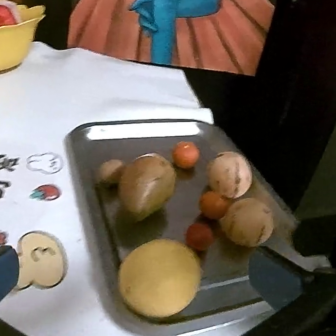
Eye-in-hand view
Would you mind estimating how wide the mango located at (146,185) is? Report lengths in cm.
Close to 6.2 cm.

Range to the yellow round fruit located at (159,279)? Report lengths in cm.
Roughly 23.6 cm.

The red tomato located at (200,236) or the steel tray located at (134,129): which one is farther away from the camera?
The steel tray sits farther back.

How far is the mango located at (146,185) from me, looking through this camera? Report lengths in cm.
Roughly 32.7 cm from the viewpoint.

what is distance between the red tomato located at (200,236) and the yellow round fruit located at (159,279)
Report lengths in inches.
Roughly 3.6 in in a straight line.

